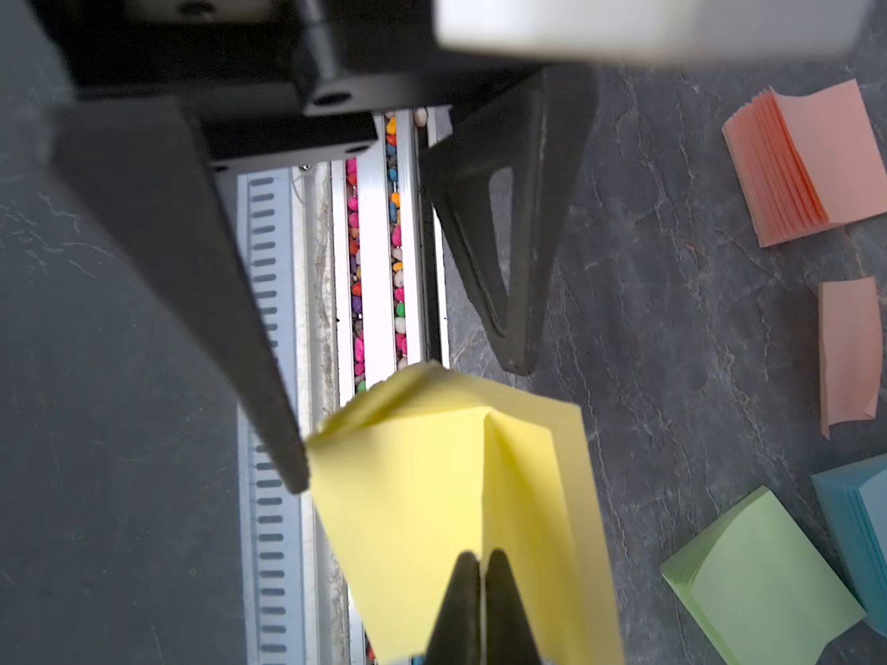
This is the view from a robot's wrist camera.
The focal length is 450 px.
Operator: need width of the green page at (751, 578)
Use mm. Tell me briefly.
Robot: Close to 76mm.
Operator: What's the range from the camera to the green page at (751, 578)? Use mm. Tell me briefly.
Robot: That's 251mm.
